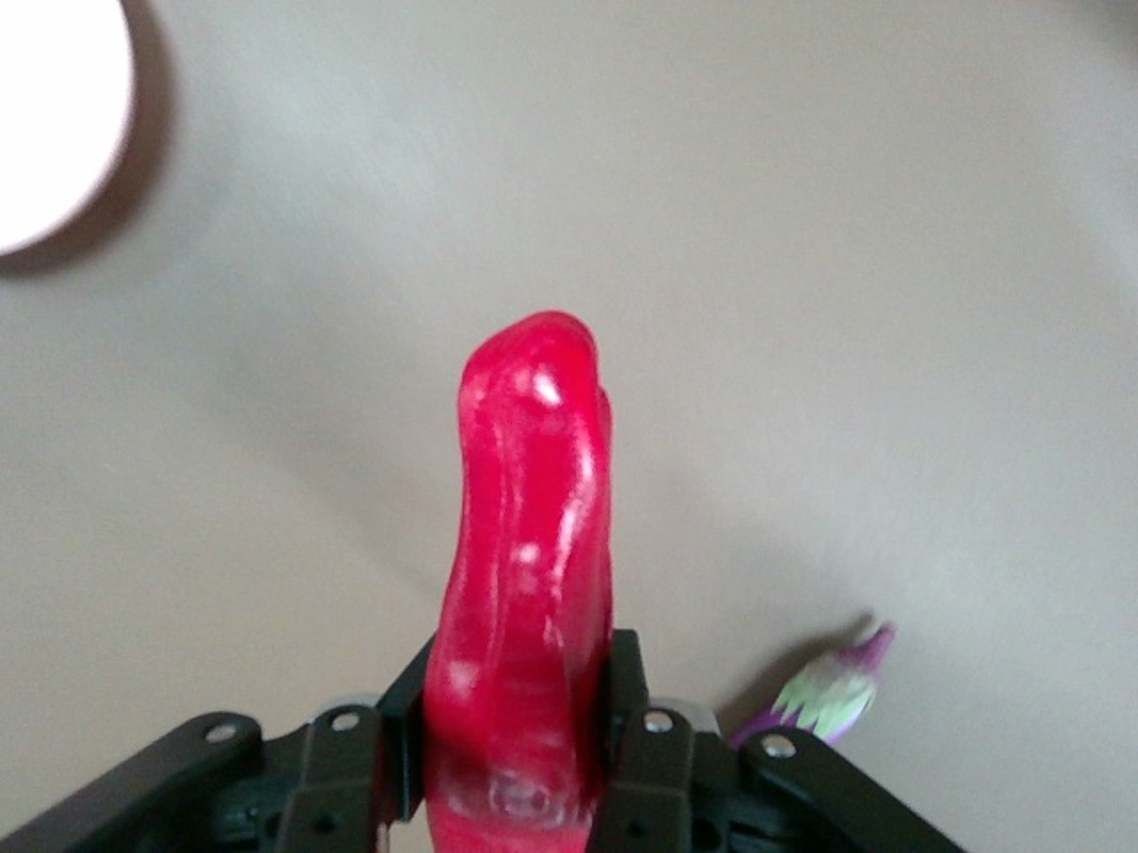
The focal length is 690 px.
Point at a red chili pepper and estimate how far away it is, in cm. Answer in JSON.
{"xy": [523, 638], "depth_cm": 11.3}
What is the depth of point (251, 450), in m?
0.38
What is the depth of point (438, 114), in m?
0.36
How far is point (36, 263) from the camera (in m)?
0.38
